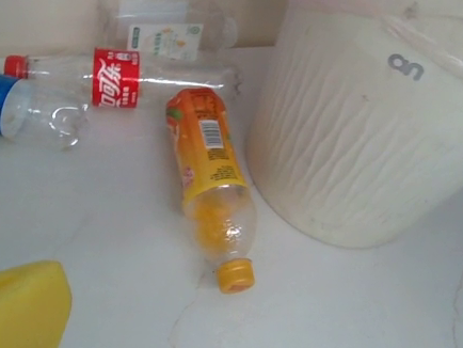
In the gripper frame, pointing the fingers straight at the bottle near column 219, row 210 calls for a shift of 48 mm left and 153 mm down.
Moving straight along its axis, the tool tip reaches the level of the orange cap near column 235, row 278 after 180 mm.
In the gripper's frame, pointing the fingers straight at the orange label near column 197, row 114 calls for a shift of 76 mm left and 99 mm down.
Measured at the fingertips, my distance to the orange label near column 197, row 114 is 333 mm.
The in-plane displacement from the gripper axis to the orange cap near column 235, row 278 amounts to 31 mm left and 183 mm down.
